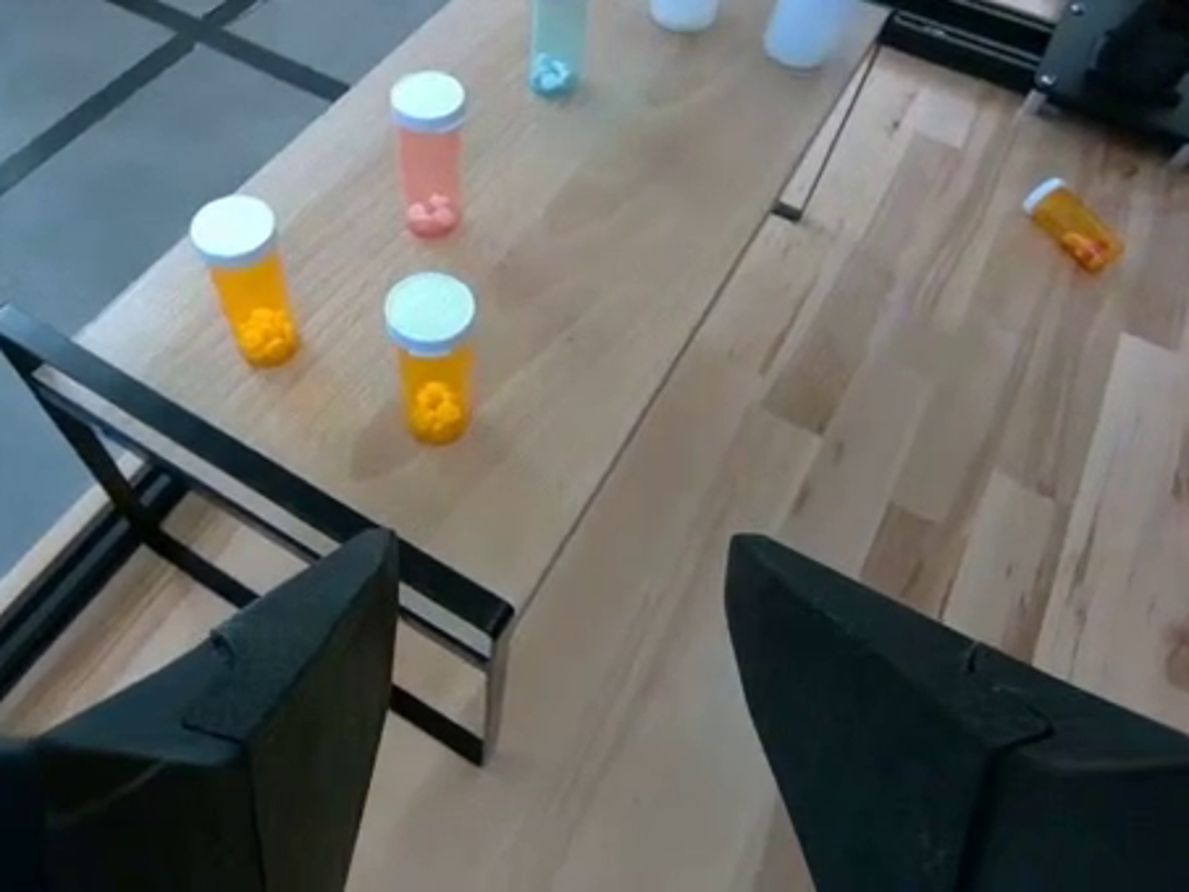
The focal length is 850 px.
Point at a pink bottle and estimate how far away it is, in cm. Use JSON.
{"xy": [429, 95], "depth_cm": 30.3}
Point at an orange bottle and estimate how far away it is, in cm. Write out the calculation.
Pixel: (1059, 211)
Opposite edges: (1036, 188), (1109, 261)
Size in pixels = √((1109 - 1036)² + (261 - 188)²) = 103 px
Physical size ≈ 6.4 cm
Distance = focal length · physical size / size in pixels = 850 · 6.4 / 103 = 52.8 cm
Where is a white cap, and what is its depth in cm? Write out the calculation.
Pixel: (429, 300)
Opposite edges: (387, 314), (473, 314)
Size in pixels = 473 - 387 = 86 px
Physical size ≈ 2.5 cm
Distance = focal length · physical size / size in pixels = 850 · 2.5 / 86 = 24.7 cm
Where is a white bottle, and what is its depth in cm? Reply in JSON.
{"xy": [686, 3], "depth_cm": 41.6}
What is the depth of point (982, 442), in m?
0.476
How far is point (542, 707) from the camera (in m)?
0.400
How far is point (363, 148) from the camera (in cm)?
37.6
